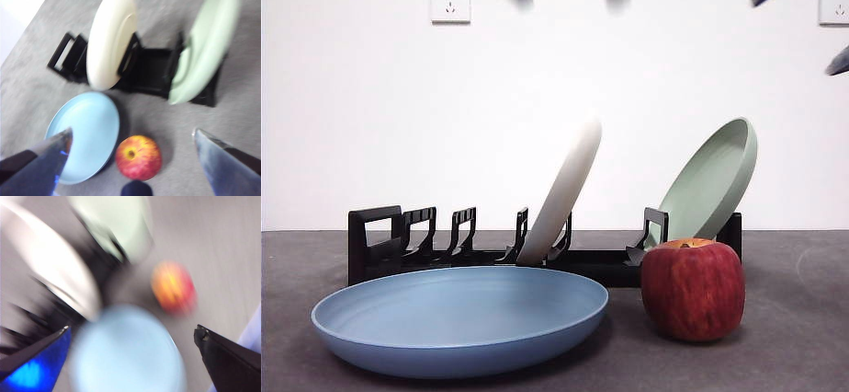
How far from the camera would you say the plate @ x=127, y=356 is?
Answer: About 356mm.
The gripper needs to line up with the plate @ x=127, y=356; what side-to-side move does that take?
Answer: About 13mm left.
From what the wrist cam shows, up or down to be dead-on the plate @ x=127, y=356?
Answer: Should be down.
